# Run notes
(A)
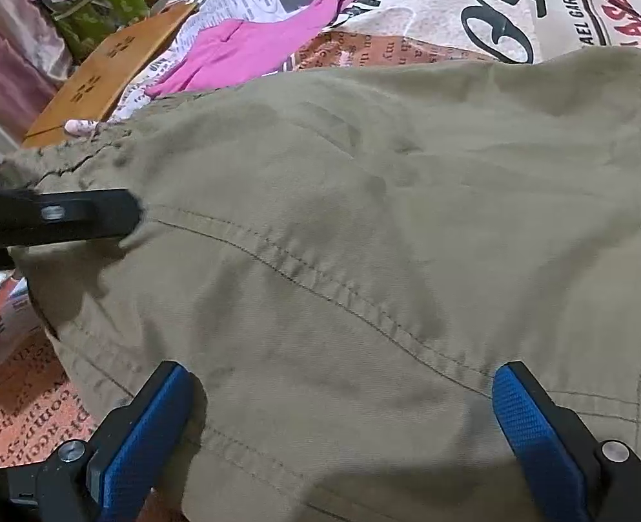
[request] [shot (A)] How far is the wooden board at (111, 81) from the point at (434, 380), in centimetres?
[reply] About 74.4 cm
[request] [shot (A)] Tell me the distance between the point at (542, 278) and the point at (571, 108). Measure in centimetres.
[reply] About 11.9 cm
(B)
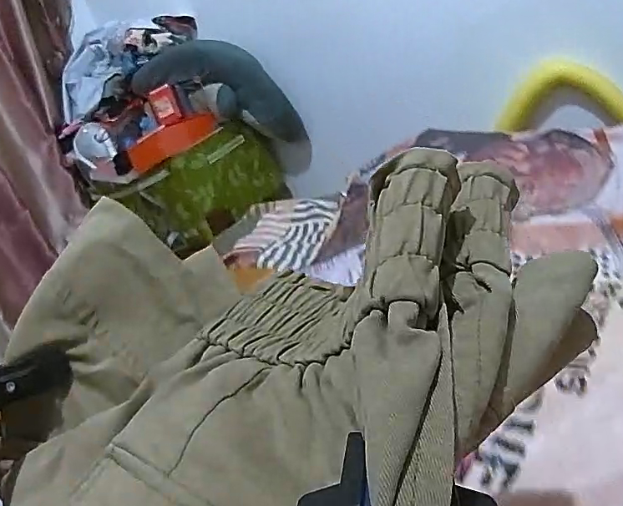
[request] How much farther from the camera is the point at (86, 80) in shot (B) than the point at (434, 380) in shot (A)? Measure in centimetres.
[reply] 165.5 cm
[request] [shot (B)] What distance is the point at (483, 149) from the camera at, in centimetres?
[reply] About 69.2 cm
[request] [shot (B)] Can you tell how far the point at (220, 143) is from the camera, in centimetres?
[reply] About 160.4 cm
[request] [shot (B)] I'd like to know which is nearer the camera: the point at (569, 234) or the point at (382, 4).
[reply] The point at (569, 234)
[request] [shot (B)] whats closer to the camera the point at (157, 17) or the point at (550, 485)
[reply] The point at (550, 485)
